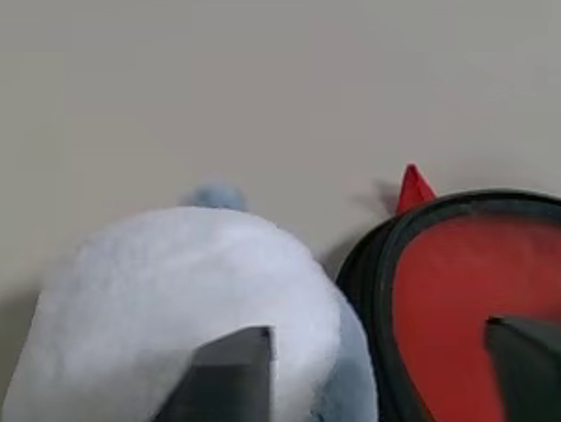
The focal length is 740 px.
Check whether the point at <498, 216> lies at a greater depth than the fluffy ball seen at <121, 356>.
yes
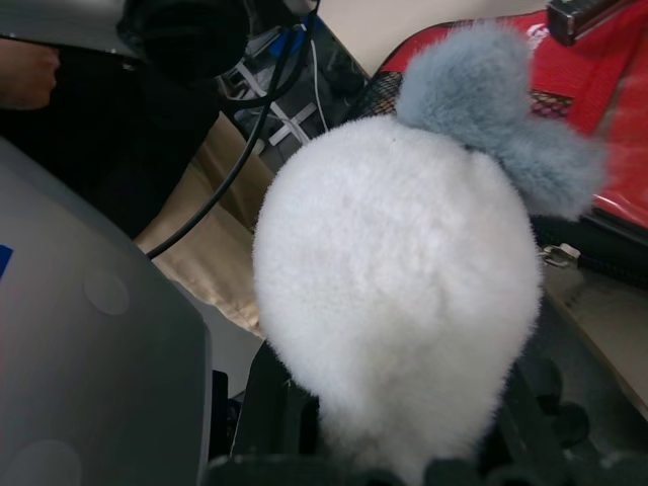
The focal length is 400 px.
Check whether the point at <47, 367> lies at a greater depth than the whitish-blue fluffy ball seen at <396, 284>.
yes
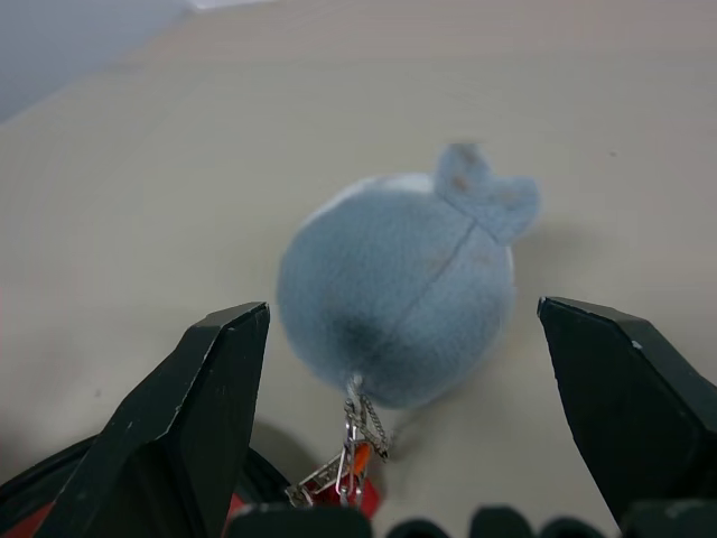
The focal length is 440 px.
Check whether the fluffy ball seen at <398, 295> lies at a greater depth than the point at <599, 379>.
yes
